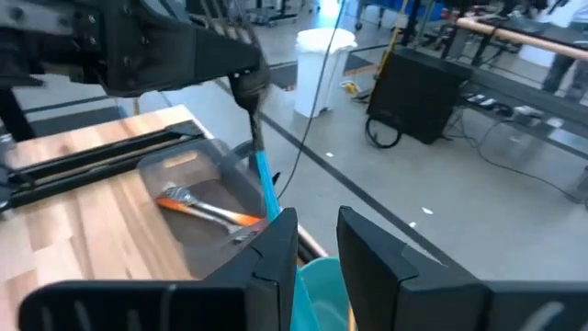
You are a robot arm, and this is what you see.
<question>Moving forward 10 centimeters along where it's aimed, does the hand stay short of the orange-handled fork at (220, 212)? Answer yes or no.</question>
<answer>Yes.</answer>
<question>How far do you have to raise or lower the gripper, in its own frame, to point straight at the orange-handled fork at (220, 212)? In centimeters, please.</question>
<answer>down 17.6</answer>
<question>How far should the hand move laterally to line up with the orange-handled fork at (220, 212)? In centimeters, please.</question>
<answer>left 12.2</answer>
